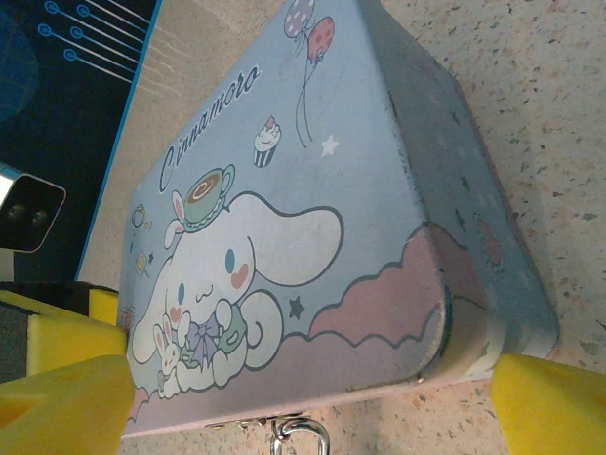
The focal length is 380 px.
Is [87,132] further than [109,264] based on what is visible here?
Yes

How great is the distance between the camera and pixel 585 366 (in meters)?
0.108

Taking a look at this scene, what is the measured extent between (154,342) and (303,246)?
9.1 centimetres

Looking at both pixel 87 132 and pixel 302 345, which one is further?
pixel 87 132

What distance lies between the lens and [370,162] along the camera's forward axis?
8.6 cm

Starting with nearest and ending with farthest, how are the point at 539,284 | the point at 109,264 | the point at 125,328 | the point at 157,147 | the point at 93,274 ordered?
1. the point at 539,284
2. the point at 125,328
3. the point at 157,147
4. the point at 109,264
5. the point at 93,274

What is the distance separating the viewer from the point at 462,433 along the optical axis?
5.04 inches

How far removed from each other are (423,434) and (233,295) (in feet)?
0.290

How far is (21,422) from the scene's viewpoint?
2.48 inches

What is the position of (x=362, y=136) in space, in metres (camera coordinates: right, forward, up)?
(0.014, 0.090, 0.021)

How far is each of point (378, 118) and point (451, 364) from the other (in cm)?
5.4

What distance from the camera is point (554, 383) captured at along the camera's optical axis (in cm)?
7.3

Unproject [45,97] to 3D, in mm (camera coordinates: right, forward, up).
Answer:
(-411, 608, 208)

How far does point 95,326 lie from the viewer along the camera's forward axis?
0.545ft

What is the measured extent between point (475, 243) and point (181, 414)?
0.343ft

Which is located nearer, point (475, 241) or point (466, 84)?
point (475, 241)

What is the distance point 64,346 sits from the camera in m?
0.156

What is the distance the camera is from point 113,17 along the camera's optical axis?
64.7 centimetres

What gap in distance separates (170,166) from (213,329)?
0.093m

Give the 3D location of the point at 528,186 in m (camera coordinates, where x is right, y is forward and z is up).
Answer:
(0.078, 0.131, 0.014)

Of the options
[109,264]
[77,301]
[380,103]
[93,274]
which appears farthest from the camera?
[93,274]

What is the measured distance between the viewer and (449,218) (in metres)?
0.082

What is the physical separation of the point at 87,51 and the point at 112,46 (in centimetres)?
4.2
